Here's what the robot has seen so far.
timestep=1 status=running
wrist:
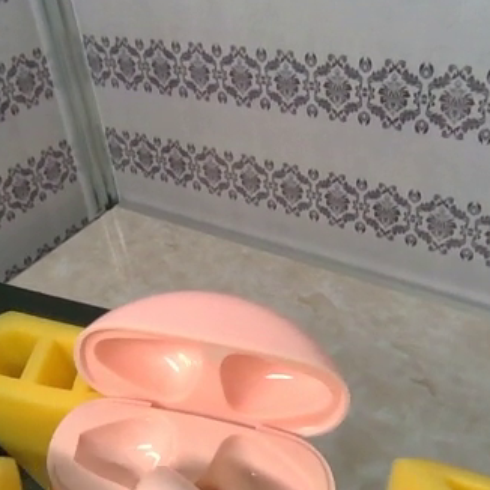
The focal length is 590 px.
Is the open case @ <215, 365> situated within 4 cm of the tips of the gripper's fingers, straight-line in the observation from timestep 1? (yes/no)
Yes
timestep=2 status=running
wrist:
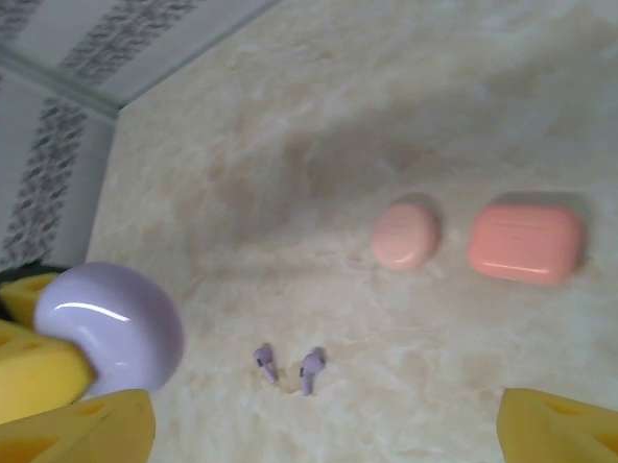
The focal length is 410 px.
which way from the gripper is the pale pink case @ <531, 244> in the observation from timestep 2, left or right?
Right
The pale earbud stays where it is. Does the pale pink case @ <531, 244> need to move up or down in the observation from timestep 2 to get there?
Down
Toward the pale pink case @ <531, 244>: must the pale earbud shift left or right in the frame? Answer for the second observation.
Right
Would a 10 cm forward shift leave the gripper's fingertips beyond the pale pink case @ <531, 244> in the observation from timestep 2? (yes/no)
No
